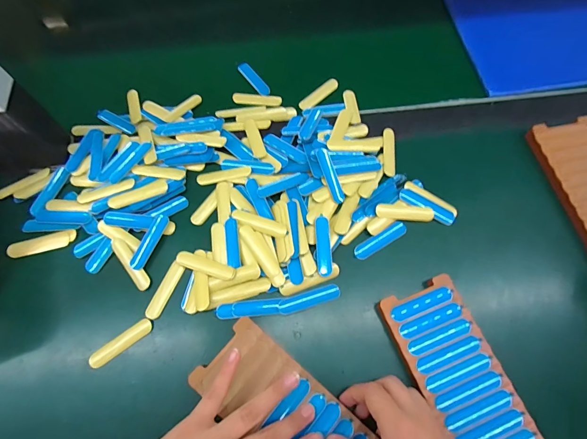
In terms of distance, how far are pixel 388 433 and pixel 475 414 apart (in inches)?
3.95

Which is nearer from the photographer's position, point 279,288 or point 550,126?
point 279,288

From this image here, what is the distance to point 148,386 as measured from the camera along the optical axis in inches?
11.99

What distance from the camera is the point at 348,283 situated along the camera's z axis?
0.34 meters

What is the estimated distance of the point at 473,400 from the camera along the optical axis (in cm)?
28.6

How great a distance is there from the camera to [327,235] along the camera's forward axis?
0.34 metres

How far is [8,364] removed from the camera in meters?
0.34

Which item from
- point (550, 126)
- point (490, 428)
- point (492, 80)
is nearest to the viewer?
point (490, 428)

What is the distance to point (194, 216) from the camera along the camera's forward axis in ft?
1.21

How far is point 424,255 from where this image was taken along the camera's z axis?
13.74 inches

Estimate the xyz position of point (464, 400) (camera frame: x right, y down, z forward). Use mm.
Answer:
(146, 154, 285)

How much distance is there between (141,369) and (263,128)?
0.29 metres

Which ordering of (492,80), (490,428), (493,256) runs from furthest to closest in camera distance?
(492,80), (493,256), (490,428)

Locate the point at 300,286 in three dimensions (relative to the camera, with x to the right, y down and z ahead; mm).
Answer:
(7, 67, 335)

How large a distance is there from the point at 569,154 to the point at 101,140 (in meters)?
0.53

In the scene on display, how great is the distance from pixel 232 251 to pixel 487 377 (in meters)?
0.26

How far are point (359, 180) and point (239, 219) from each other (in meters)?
0.14

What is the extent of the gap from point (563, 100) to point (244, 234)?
1.381 ft

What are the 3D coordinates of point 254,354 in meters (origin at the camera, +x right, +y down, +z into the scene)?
(-0.036, 0.123, 0.304)

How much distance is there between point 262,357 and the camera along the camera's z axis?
303 mm

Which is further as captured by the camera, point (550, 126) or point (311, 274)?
point (550, 126)

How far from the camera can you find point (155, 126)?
0.41m

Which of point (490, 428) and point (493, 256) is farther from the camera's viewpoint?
point (493, 256)
